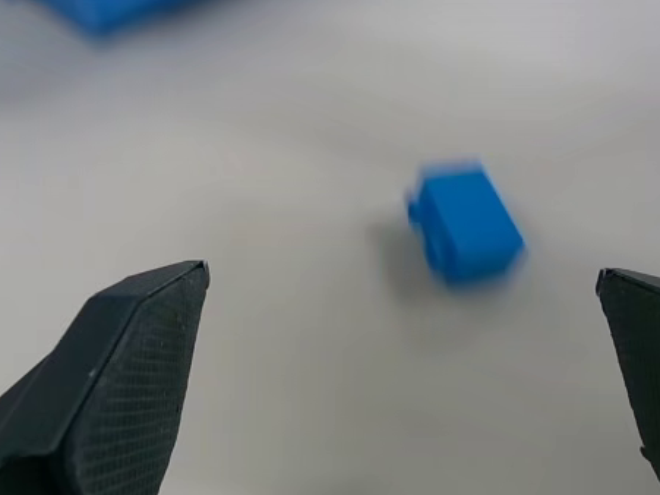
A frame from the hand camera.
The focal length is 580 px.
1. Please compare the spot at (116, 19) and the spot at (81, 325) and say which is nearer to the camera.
The spot at (81, 325).
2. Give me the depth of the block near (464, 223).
0.153m.
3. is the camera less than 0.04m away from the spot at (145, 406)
No.
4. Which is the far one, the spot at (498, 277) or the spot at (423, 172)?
The spot at (423, 172).
